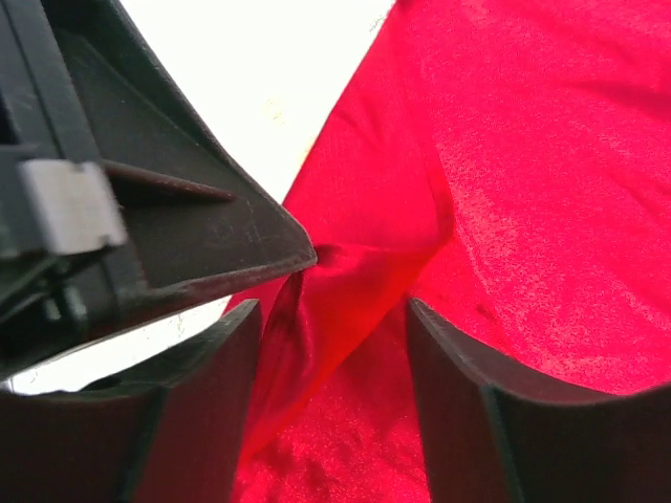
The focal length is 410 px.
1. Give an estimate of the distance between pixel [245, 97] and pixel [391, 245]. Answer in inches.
5.2 inches.
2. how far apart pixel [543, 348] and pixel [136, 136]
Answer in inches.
7.1 inches.
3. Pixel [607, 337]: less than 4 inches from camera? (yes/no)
No.
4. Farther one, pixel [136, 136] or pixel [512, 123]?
Pixel [512, 123].
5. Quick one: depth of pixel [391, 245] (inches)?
8.3 inches.
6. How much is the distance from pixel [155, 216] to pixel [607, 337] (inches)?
7.4 inches.
